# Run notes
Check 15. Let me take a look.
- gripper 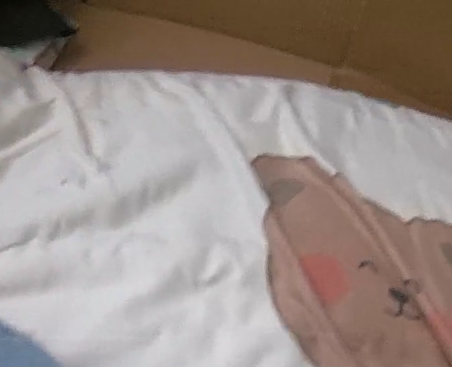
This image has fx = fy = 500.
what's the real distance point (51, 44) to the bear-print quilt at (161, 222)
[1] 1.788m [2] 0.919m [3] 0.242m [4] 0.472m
3
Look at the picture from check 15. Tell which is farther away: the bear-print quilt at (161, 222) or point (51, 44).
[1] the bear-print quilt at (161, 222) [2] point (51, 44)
2
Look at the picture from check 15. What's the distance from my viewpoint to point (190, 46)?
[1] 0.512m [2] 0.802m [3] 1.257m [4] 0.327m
1
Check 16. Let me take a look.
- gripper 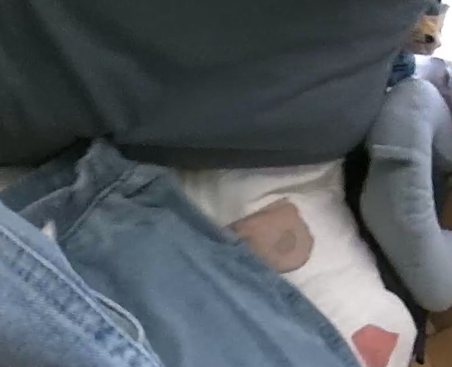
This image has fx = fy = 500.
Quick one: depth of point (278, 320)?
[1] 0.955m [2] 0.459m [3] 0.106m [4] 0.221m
2
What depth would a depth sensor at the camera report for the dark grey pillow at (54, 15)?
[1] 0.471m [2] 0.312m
2
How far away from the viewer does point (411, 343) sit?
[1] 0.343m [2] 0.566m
2
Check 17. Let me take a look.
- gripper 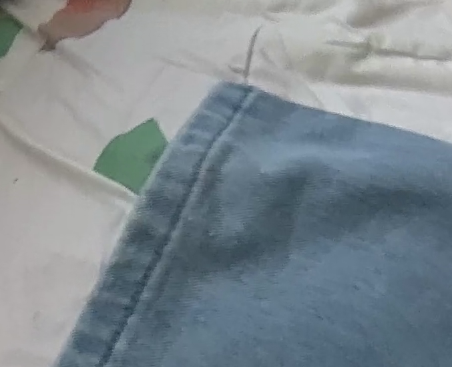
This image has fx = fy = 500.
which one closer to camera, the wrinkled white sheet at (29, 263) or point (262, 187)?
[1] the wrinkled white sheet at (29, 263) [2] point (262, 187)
2
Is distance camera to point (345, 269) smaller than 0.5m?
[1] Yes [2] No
1
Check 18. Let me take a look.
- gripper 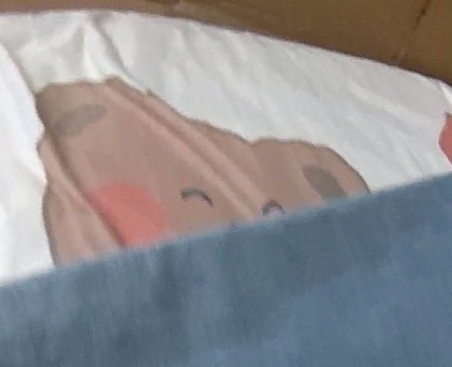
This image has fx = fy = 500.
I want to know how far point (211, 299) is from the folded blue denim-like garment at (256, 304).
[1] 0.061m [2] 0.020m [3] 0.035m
2
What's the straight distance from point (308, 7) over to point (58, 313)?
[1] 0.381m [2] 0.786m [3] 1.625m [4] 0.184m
1
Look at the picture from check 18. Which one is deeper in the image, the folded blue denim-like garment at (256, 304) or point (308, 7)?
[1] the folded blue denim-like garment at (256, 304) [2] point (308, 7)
2
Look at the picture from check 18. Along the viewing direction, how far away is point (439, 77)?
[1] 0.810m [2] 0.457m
2
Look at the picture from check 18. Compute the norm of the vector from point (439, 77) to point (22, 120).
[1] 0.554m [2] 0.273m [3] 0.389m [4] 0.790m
3
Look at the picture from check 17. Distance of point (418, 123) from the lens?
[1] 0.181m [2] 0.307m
2
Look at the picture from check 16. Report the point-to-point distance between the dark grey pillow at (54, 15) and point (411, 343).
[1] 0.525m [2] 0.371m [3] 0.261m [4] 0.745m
1
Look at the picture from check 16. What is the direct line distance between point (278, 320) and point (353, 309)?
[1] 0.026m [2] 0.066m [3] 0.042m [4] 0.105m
4
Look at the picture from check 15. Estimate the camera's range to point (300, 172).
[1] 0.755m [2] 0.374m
2
